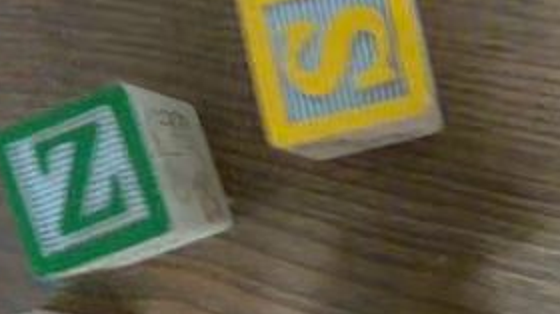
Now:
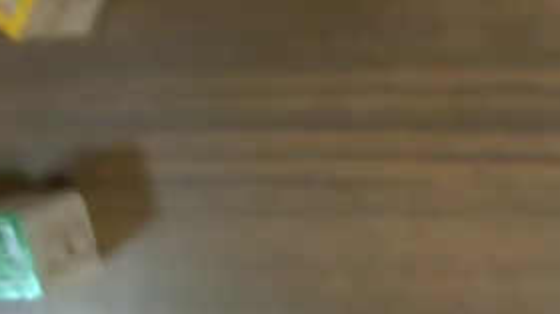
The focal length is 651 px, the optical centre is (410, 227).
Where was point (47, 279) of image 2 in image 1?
out of view
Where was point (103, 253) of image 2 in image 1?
out of view
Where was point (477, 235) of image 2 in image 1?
out of view
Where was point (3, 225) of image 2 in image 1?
out of view
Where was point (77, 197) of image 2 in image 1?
out of view
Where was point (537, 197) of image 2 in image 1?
out of view
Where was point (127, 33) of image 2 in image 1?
out of view
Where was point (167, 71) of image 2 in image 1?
out of view
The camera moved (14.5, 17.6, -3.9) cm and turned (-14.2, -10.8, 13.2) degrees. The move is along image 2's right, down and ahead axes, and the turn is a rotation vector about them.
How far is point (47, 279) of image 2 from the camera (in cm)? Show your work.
In image 1: out of view, so can't triangulate
Depth ≈ 23.1 cm
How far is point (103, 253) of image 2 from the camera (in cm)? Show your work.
In image 1: out of view, so can't triangulate
Depth ≈ 25.2 cm
